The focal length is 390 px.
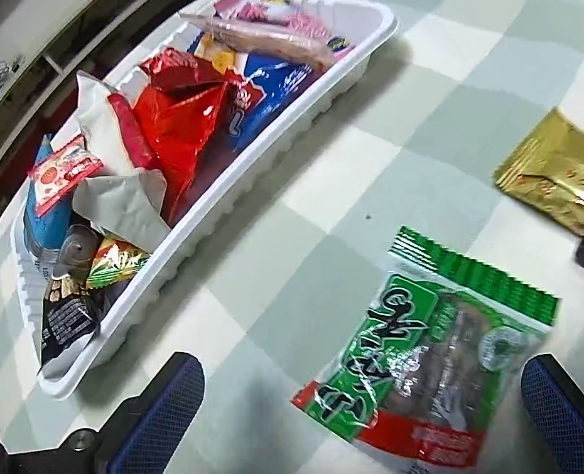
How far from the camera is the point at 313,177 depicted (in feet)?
0.623

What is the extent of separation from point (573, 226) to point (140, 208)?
0.194m

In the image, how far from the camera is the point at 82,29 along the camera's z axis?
1.502 metres

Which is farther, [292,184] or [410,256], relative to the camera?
[292,184]

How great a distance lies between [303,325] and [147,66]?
0.601 feet

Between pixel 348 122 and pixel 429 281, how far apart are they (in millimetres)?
101

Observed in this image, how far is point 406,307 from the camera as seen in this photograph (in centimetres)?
13.7

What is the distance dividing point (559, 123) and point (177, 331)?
0.205 metres

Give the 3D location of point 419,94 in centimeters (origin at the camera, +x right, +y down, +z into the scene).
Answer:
(6.5, -7.7, 19.0)

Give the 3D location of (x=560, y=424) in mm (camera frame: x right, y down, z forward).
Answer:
(67, 49, 74)

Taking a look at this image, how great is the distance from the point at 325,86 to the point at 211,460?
177mm

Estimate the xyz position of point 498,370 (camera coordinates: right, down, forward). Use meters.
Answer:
(0.070, 0.046, 0.114)

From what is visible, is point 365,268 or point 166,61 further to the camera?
point 166,61

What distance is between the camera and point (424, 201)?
0.159 metres

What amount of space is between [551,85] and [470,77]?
45 millimetres

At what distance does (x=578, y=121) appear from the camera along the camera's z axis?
14.4 centimetres

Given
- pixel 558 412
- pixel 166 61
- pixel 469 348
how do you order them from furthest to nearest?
pixel 166 61
pixel 469 348
pixel 558 412

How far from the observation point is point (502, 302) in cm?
12.3

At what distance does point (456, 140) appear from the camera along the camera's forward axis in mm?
167

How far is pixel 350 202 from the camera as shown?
0.174 m

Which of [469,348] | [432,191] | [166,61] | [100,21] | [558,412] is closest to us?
[558,412]

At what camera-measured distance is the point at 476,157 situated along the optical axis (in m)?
0.158
